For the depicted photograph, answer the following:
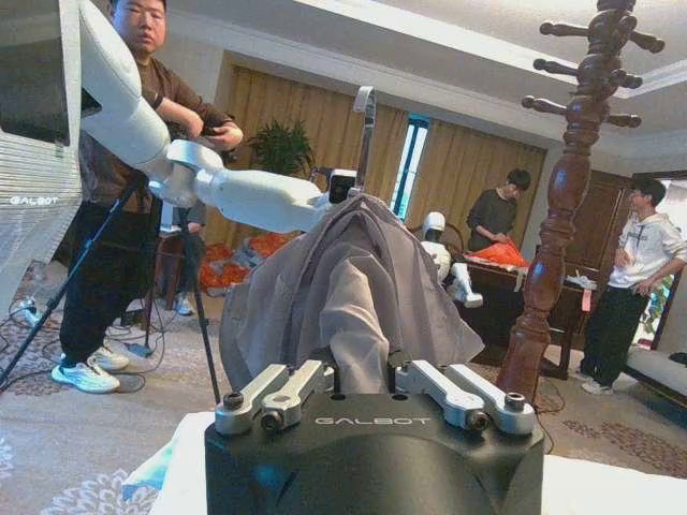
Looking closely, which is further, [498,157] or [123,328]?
[498,157]

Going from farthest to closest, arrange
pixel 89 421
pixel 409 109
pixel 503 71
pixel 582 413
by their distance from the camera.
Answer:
pixel 409 109, pixel 503 71, pixel 582 413, pixel 89 421

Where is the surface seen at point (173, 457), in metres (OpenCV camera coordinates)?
(-0.261, 0.311, 0.659)

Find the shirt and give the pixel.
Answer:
(349,289)

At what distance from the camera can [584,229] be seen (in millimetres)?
4678

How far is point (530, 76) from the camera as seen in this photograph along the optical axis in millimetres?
3717

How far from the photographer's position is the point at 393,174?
5.313 meters

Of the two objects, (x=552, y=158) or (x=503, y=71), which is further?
(x=552, y=158)

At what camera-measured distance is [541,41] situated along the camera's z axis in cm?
330.4

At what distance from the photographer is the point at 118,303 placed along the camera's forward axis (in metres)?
1.808

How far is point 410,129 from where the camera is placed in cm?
524.5

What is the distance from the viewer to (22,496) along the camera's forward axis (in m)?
1.213

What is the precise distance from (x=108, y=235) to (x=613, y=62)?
171.7 cm

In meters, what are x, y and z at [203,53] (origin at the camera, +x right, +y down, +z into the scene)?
(-1.342, -2.068, 4.151)

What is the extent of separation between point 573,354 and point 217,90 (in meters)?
4.622

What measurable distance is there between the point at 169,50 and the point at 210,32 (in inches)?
17.64

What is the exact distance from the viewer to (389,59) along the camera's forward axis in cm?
408.2

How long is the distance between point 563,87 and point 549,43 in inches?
24.07
